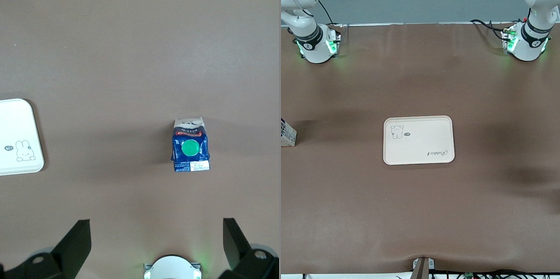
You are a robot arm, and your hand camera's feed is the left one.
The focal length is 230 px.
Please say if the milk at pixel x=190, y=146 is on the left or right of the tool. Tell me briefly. Confirmed: right.
